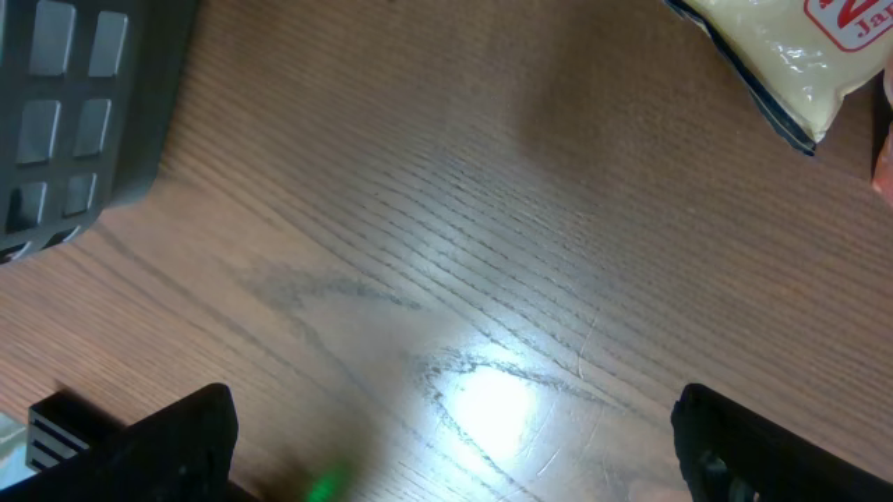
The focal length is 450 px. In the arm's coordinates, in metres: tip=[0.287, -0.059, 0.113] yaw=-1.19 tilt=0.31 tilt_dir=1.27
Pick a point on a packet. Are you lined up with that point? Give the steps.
Packet: at (807, 48)
Going straight down, the gripper lands at: (512, 256)
Gap right in the picture ≈ 0.088 m
Gap up in the picture ≈ 0.082 m
Picture right, in the arm's axes = (cos(yaw), sin(yaw)) = (cos(-1.19), sin(-1.19)) = (0.372, -0.928)
Picture up, in the arm's axes = (-sin(yaw), cos(yaw)) = (0.928, 0.372)
Move = gap right · picture right + gap up · picture up = 0.088 · (0.372, -0.928) + 0.082 · (0.928, 0.372) = (0.109, -0.051) m
New position = tip + move = (0.287, -0.059) + (0.109, -0.051) = (0.396, -0.110) m
Distance to move = √(0.109² + (-0.051)²) = 0.120 m
Lined up (within 0.02 m)? 0.120 ≥ 0.02, so no
